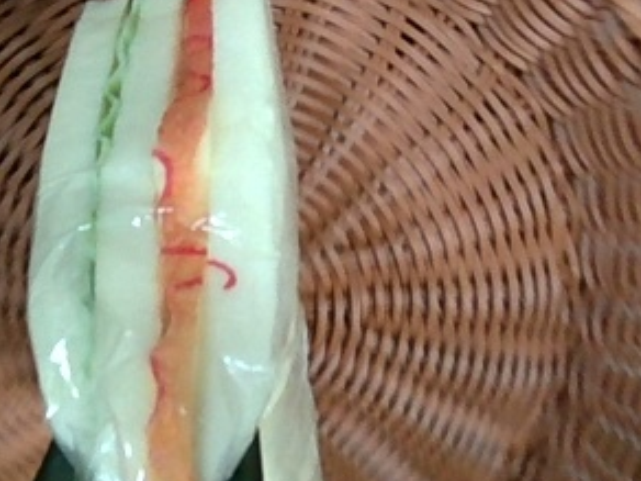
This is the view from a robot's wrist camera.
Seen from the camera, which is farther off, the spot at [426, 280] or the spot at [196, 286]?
The spot at [426, 280]

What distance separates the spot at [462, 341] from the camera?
27.0 centimeters

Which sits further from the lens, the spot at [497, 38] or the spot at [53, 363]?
The spot at [497, 38]

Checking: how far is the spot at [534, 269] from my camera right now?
26.7 centimeters

